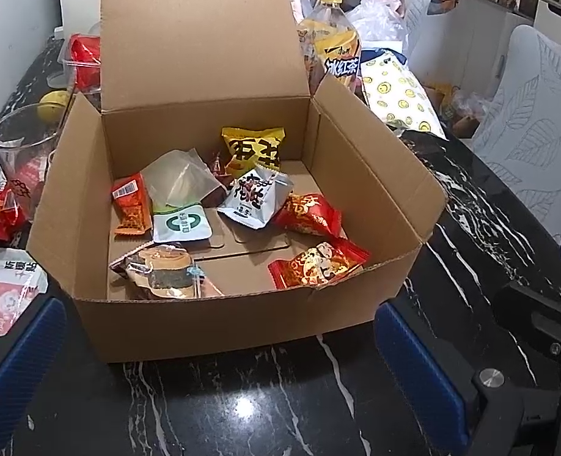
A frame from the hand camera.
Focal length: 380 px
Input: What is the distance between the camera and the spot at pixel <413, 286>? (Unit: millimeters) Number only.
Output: 341
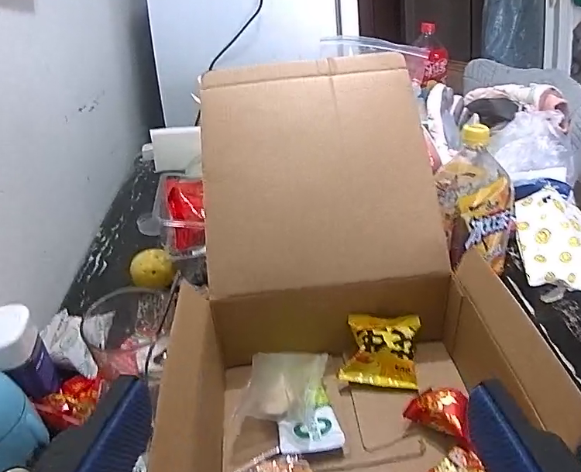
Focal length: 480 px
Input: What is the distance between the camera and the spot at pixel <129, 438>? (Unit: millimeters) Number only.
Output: 97
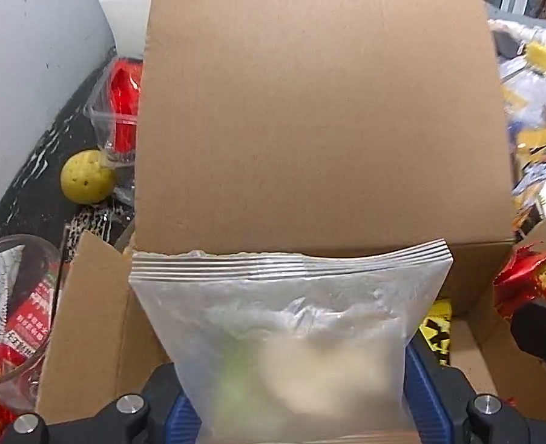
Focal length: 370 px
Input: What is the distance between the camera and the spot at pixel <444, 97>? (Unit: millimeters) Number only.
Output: 200
